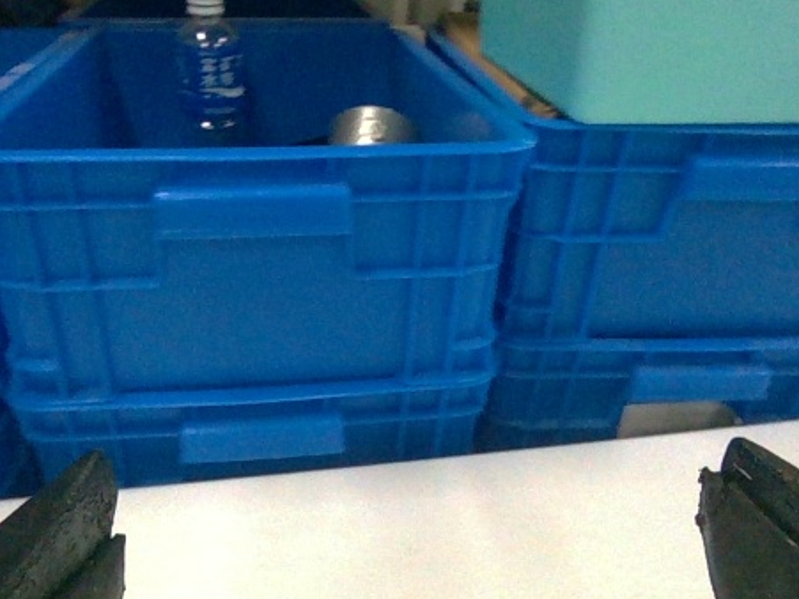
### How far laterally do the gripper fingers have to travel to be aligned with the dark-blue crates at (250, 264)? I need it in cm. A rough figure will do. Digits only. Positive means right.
-6

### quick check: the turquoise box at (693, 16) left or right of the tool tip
right

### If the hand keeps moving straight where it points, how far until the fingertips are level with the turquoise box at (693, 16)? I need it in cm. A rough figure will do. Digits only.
35

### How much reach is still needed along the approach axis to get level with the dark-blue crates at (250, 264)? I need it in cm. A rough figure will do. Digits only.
29

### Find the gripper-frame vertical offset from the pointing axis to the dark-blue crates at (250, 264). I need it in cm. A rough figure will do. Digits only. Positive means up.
-11

